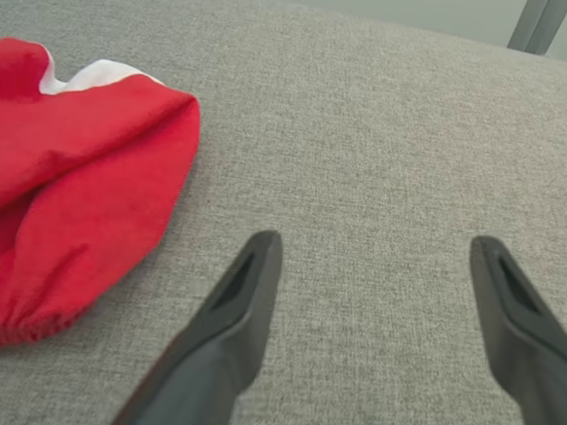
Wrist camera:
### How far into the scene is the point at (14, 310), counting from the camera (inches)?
5.3 in

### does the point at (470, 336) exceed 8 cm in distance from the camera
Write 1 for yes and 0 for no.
1

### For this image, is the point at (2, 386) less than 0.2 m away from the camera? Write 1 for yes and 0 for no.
1

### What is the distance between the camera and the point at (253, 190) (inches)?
8.1 in

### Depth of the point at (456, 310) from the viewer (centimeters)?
17.4 cm

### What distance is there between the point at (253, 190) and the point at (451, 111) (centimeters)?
13.5 cm

